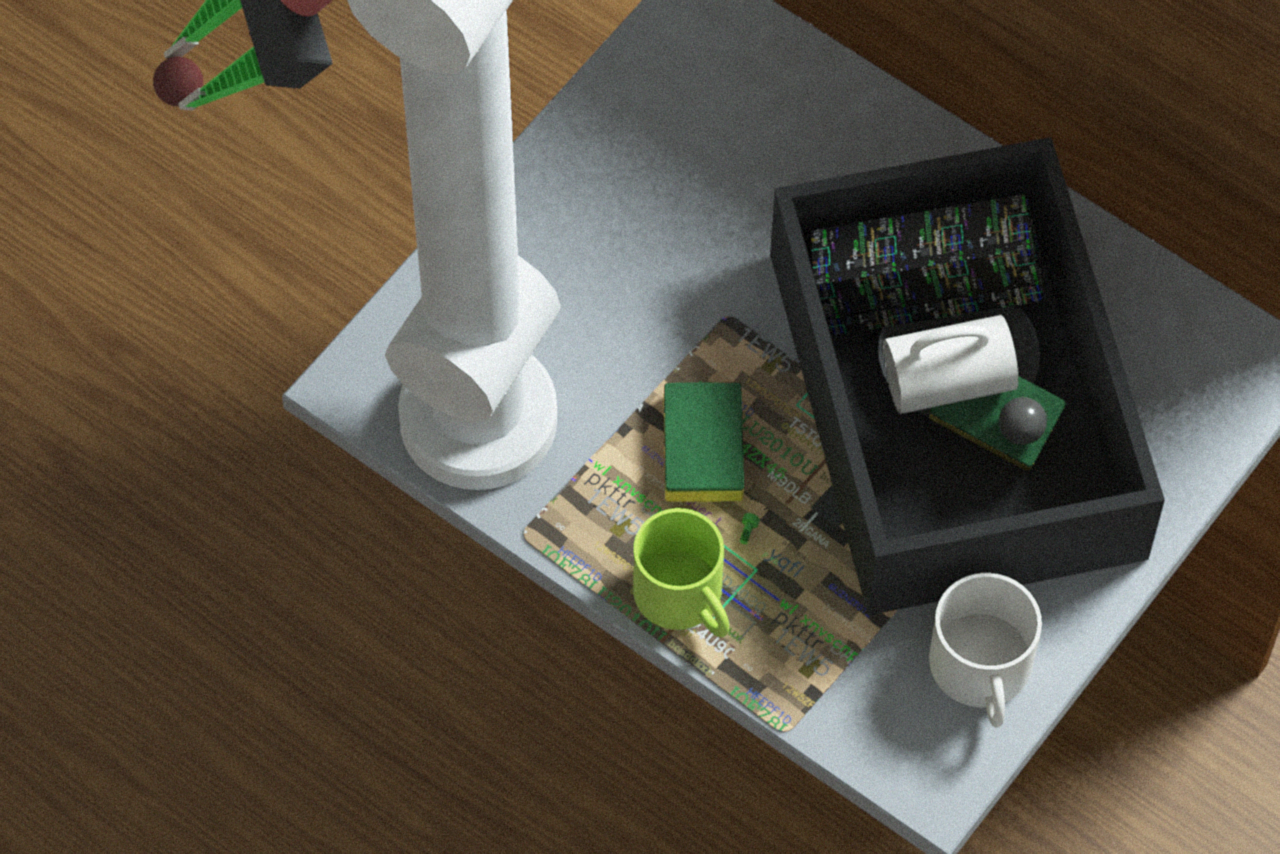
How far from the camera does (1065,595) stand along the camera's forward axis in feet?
11.88

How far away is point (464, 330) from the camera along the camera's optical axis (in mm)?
3462

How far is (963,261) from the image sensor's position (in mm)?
3636

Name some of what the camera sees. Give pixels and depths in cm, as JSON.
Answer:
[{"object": "sponge", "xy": [703, 442], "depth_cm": 365.8}, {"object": "box", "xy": [927, 265], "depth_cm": 364.0}]

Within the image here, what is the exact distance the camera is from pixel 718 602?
11.596 ft

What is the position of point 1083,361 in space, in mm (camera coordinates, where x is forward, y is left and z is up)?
(3687, -404, 60)

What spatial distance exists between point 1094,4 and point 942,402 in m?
0.41

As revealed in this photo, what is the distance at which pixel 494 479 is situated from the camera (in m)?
3.65

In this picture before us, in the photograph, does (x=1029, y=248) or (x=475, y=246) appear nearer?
(x=475, y=246)

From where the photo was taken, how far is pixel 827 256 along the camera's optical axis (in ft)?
12.05

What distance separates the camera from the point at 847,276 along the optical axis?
11.985 ft

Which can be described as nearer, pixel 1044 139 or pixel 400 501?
pixel 1044 139

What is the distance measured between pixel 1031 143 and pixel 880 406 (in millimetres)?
277

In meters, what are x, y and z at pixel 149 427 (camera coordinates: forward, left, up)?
(4.638, 0.562, -0.001)

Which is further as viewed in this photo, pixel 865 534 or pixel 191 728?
pixel 191 728

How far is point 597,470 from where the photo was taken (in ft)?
12.06

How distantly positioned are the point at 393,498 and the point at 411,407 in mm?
940

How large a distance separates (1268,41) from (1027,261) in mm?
290
